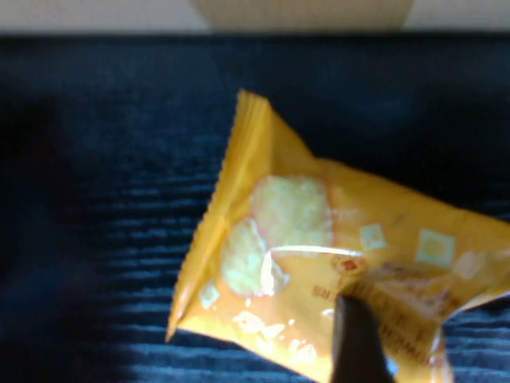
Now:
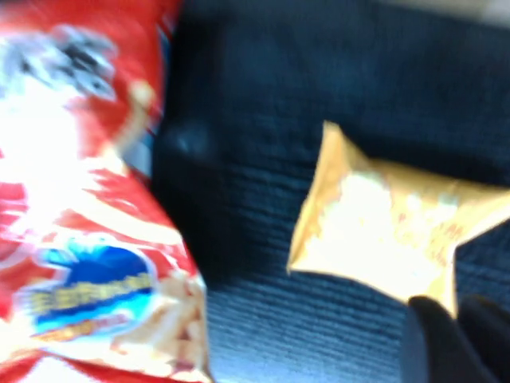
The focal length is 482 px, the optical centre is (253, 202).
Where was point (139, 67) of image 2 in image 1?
out of view
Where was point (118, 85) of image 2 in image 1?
out of view
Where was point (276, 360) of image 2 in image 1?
out of view
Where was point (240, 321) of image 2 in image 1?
out of view
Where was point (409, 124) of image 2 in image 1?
hidden
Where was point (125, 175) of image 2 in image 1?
out of view
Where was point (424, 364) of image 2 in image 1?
on the gripper
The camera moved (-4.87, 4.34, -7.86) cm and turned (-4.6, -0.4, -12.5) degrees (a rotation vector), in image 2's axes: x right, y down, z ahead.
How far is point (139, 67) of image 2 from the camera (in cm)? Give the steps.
In image 1: out of view, so can't triangulate
Depth by eye ≈ 20.4 cm
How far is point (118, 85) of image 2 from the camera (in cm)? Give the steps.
In image 1: out of view, so can't triangulate
Depth by eye ≈ 19.6 cm
